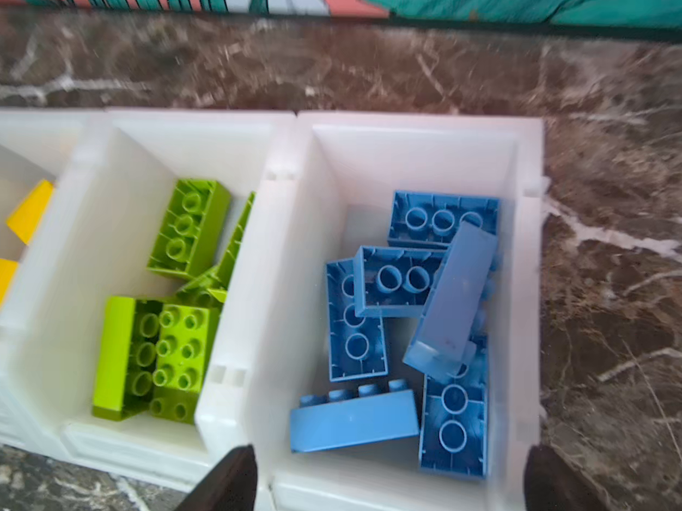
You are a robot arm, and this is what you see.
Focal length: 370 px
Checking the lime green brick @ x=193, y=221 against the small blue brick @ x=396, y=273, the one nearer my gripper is the small blue brick.
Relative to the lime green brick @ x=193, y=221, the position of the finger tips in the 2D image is lower.
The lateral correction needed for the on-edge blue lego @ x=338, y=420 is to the left.
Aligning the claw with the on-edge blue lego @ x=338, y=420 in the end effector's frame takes 2.2 centimeters left and 5.9 centimeters down.
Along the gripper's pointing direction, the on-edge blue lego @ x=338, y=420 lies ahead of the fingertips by 6.5 centimeters.
